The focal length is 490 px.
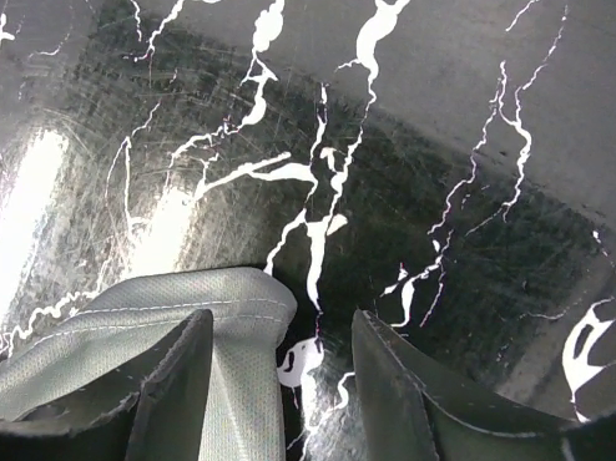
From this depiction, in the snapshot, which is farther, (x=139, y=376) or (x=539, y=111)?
(x=539, y=111)

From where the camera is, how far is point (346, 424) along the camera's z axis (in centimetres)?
16.5

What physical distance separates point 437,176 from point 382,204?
0.74 inches

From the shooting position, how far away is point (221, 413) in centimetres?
16.8

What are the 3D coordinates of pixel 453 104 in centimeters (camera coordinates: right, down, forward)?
(4.3, -3.8, 15.1)

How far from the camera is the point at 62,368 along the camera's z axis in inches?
6.84

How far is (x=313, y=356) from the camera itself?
16.5 centimetres

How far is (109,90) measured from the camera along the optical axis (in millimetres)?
170

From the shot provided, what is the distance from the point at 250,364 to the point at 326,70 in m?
0.10

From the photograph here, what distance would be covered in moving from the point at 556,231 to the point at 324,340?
0.260 ft

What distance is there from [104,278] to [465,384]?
0.14 metres

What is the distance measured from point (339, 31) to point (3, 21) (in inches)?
4.84

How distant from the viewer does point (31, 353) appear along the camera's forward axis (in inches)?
6.86

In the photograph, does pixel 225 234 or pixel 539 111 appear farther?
pixel 225 234

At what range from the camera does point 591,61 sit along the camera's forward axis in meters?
0.14

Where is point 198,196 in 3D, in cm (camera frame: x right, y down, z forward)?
(-3.8, -1.2, 16.7)

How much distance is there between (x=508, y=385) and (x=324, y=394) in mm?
59

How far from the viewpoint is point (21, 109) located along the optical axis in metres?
0.18

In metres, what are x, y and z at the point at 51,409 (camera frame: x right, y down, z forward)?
(-0.041, 0.029, 0.074)

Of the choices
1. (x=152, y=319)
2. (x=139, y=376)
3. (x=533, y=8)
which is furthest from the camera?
(x=152, y=319)

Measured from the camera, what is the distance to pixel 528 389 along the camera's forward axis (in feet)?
0.50

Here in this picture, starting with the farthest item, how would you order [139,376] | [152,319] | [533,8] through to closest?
[152,319]
[533,8]
[139,376]

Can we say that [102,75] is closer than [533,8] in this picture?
No
